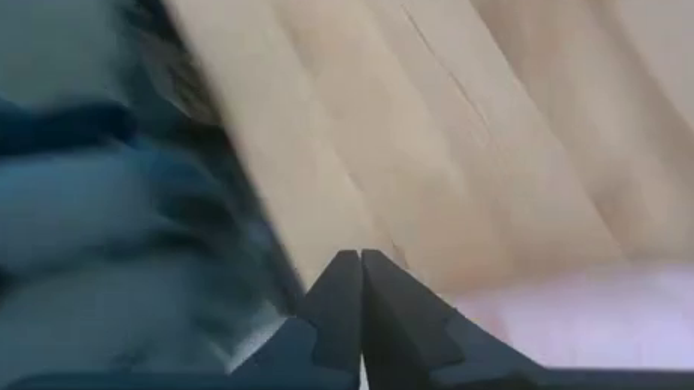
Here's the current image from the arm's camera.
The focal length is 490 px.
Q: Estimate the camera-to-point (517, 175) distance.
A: Around 25cm.
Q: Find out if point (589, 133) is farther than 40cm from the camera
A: No.
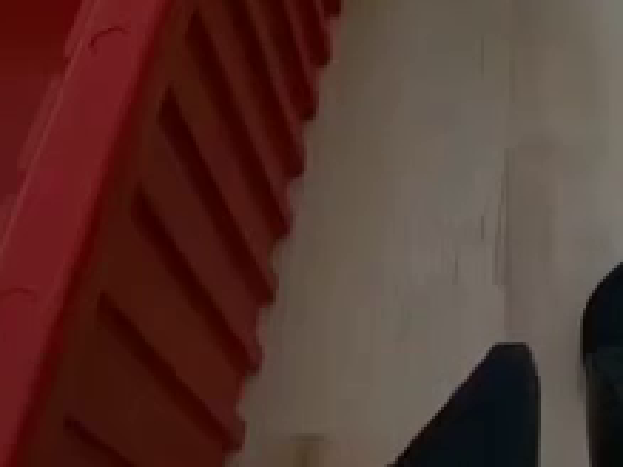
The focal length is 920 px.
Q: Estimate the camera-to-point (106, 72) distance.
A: Around 22cm.
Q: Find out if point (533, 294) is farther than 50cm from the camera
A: No.
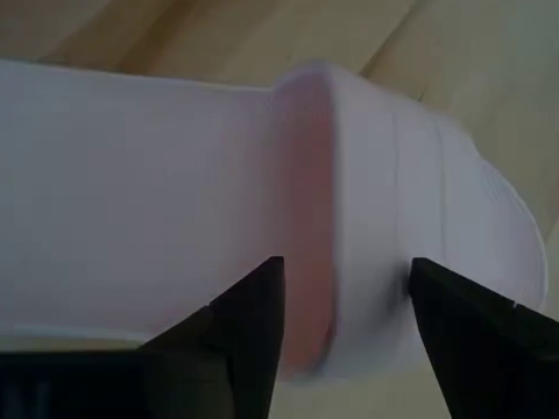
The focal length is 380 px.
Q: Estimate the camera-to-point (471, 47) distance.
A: Around 19cm.
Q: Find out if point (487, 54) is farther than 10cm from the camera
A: Yes.
